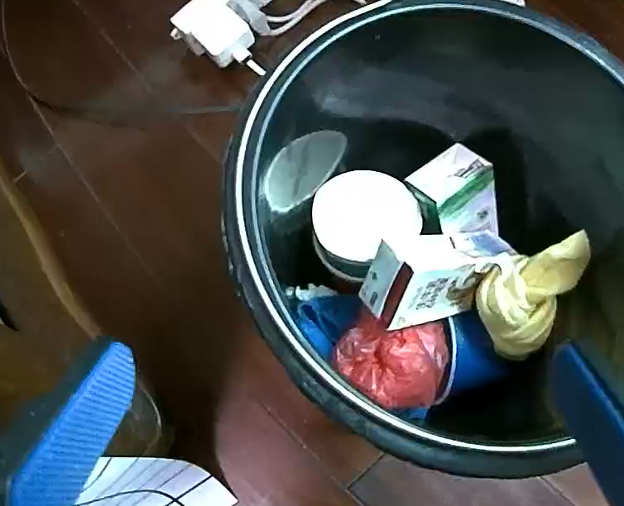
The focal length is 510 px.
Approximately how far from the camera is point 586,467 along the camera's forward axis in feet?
1.27

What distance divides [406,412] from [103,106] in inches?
16.94

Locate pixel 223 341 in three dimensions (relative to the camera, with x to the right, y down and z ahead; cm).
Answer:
(-7.6, 7.6, 42.7)

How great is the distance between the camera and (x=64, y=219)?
0.46m

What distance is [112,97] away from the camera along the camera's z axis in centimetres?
50.5

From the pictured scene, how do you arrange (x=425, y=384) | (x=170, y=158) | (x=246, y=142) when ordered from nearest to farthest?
(x=246, y=142) → (x=425, y=384) → (x=170, y=158)

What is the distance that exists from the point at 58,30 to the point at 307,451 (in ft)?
1.85

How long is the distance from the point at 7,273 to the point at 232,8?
0.35 m

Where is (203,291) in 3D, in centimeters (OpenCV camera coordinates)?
(-9.6, 3.5, 44.1)

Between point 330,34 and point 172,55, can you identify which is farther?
point 172,55

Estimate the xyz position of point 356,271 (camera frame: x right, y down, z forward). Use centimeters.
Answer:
(3.0, 1.3, 34.4)

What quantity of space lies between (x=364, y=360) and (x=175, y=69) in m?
0.38

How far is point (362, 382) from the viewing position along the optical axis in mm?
325

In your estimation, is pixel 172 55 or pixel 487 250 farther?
pixel 172 55

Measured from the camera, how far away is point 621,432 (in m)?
0.07

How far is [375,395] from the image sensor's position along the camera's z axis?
12.60 inches

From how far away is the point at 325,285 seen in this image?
378mm

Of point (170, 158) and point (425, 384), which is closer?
point (425, 384)

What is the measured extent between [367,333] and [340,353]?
0.02 metres

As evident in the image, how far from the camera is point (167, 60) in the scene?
522 millimetres

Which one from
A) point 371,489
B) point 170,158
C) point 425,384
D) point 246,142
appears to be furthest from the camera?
point 170,158

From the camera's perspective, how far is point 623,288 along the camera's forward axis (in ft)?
0.86

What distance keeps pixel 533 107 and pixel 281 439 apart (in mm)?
317
